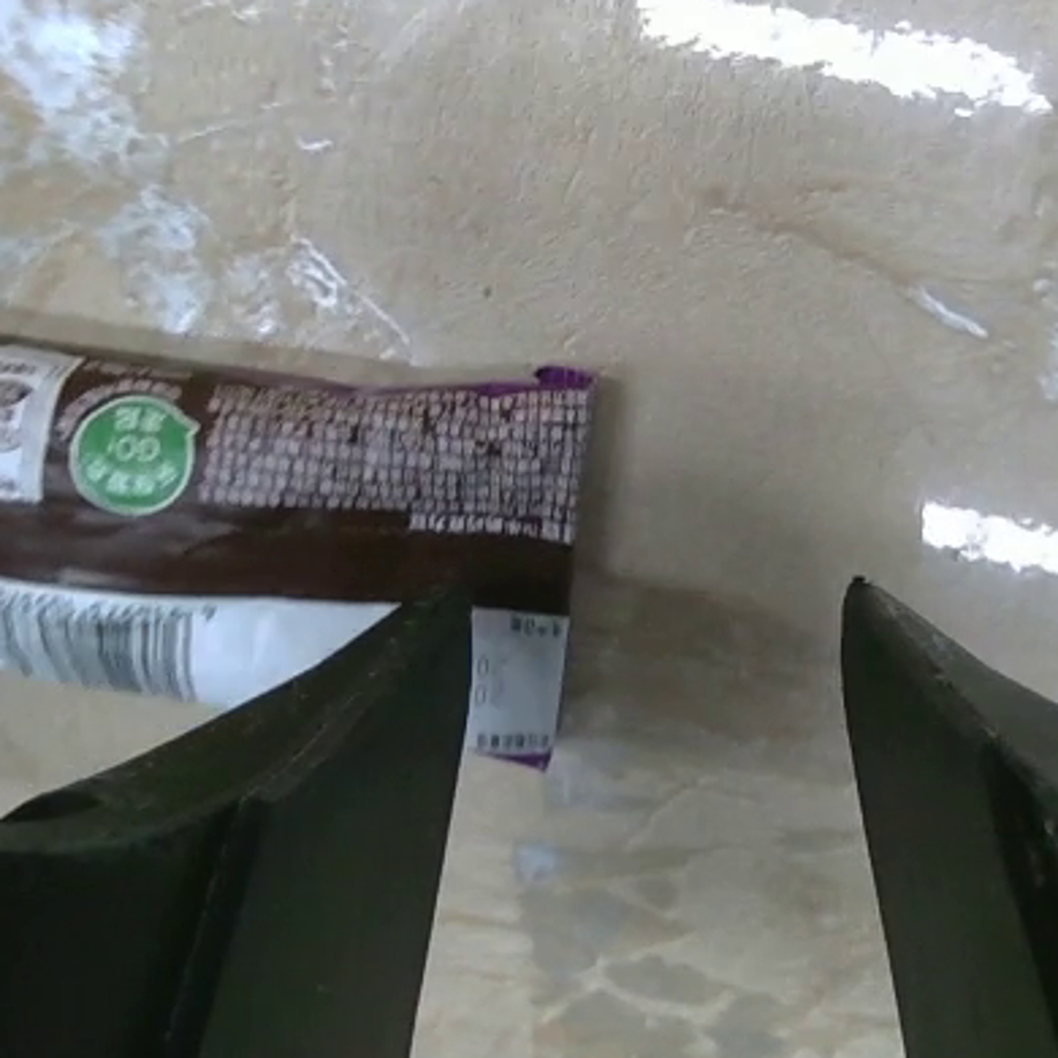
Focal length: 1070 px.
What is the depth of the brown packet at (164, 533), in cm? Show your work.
Actual span ~ 4.7 cm
Edges: (149, 691), (180, 367)
Span in the image = sqrt((180 - 149)**2 + (691 - 367)**2) = 325 px
Depth = focal length * actual span / span in the image = 1070 * 4.7 / 325 = 15.5 cm
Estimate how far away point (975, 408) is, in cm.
15.4
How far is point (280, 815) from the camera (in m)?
0.076
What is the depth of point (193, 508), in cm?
14.4
